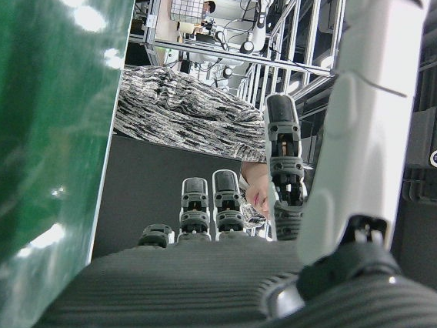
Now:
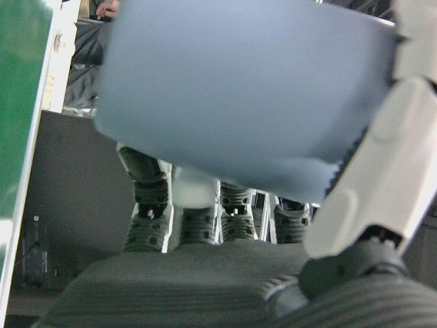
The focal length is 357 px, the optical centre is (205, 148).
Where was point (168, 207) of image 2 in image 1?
hidden
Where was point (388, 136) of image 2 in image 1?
moved
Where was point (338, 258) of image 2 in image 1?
on the gripper
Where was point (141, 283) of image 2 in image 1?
on the gripper
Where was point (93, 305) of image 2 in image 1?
on the gripper
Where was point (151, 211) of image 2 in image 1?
hidden
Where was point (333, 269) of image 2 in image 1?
on the gripper
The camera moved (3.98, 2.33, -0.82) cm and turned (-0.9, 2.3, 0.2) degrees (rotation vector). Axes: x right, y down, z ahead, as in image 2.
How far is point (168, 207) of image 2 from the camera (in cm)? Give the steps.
In image 1: hidden, so can't triangulate
Depth ≈ 17.2 cm
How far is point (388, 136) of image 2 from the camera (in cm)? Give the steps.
In image 1: it moved, so can't triangulate
Depth ≈ 7.1 cm
